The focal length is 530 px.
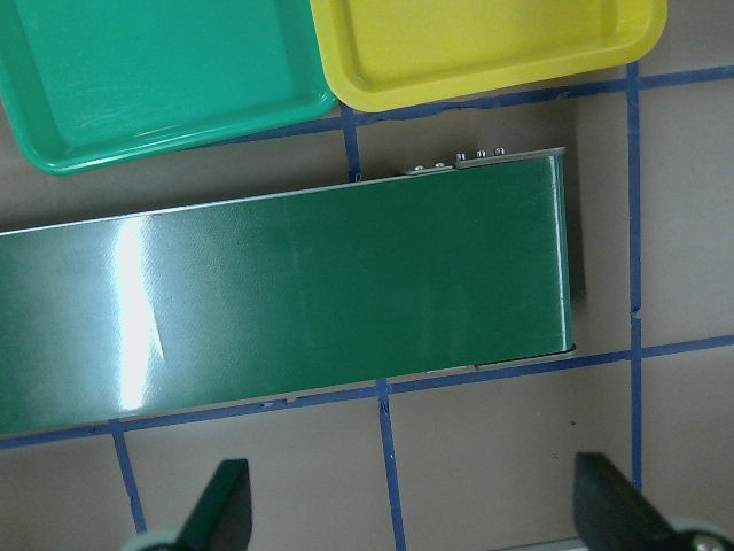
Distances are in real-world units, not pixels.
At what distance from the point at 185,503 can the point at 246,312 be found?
0.235 meters

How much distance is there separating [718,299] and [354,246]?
34.5 centimetres

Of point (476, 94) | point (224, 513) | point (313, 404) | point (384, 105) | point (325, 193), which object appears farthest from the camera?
point (313, 404)

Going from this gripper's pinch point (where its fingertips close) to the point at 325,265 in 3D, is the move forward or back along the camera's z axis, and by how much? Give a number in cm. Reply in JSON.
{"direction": "forward", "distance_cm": 22.7}

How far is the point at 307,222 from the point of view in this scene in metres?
0.379

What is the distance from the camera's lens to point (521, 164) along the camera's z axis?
0.375 metres

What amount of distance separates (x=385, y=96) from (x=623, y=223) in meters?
0.234

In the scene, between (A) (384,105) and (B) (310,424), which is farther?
(B) (310,424)

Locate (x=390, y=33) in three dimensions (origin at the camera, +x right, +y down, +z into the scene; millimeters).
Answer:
(16, -188, 415)

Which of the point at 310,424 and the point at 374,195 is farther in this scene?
the point at 310,424

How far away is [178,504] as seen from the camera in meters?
0.505

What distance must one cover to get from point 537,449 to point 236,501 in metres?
0.440

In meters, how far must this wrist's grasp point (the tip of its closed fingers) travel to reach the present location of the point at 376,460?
0.363

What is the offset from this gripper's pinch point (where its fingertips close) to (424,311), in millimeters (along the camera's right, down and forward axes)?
(30, -31, 238)

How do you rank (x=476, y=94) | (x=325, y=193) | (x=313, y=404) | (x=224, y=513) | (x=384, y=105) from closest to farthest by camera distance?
(x=224, y=513) < (x=325, y=193) < (x=384, y=105) < (x=476, y=94) < (x=313, y=404)

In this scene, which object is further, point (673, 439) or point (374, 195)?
point (673, 439)

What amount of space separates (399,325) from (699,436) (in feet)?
1.122

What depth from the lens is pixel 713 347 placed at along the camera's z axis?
49.5 centimetres

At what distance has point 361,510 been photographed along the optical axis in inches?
20.34

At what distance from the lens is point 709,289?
0.481 meters

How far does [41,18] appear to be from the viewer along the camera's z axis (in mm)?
401

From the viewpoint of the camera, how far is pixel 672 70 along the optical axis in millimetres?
434

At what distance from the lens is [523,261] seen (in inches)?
15.44

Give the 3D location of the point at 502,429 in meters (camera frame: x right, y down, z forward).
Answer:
(0.126, 0.145, 0.503)

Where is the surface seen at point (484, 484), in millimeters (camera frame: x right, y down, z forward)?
(111, 203, 517)

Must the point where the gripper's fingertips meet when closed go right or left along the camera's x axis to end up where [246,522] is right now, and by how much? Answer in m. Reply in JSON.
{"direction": "left", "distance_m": 0.044}

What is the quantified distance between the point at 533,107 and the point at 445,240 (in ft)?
0.477
